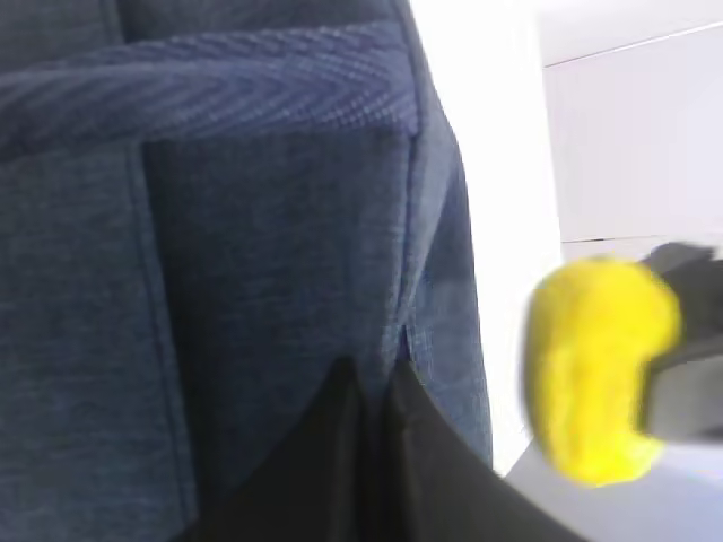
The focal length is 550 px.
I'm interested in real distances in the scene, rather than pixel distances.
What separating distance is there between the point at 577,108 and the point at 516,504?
3.189 feet

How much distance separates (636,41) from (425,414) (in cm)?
95.8

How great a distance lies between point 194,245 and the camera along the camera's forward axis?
11.5cm

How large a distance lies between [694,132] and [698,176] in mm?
69

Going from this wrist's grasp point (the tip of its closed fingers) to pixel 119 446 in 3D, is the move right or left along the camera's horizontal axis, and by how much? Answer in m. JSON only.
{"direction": "left", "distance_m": 0.051}

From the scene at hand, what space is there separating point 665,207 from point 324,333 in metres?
0.946

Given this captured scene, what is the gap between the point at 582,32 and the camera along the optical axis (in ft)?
2.968

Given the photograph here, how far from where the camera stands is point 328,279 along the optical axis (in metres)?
0.115

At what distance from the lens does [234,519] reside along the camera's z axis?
0.213 feet

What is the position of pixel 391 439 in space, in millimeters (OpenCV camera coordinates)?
(5, 30, 91)

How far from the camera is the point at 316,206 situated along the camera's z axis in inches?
4.57

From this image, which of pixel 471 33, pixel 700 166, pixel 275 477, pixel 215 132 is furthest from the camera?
pixel 700 166

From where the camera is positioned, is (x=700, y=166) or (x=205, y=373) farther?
(x=700, y=166)

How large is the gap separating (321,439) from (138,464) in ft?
0.159

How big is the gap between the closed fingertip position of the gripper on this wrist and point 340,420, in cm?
3.1

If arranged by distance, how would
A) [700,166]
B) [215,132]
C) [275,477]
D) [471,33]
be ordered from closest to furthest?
1. [275,477]
2. [215,132]
3. [471,33]
4. [700,166]

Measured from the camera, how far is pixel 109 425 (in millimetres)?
111

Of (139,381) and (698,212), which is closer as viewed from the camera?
(139,381)

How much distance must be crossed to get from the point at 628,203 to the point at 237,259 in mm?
955

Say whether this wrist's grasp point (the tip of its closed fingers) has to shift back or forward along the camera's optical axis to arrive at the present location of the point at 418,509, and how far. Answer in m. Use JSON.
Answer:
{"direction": "back", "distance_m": 0.053}

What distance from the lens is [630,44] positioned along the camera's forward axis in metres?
0.883

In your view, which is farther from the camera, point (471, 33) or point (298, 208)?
point (471, 33)

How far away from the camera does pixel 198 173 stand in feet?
0.370

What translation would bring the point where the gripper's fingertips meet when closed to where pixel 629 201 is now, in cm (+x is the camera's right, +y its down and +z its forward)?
(44.7, -12.1, 81.9)

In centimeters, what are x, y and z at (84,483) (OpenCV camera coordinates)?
(-5.4, 4.5, 11.0)

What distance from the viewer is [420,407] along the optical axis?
9.5cm

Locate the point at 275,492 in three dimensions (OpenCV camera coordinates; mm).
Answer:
(-11, 31, 71)
